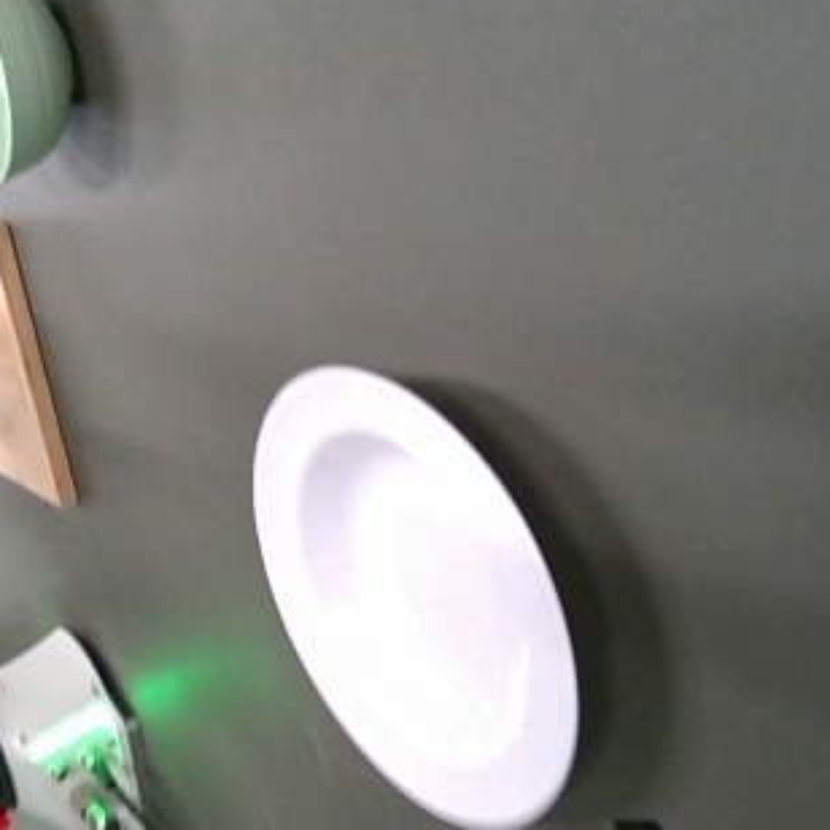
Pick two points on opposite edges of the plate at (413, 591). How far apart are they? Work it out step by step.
True size ~ 21.5 cm
Edge pixels: (304, 372), (530, 823)
Apparent size = sqrt((530 - 304)**2 + (823 - 372)**2) = 504 px
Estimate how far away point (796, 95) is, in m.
0.282
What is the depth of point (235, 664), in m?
0.725
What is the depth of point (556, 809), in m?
0.480
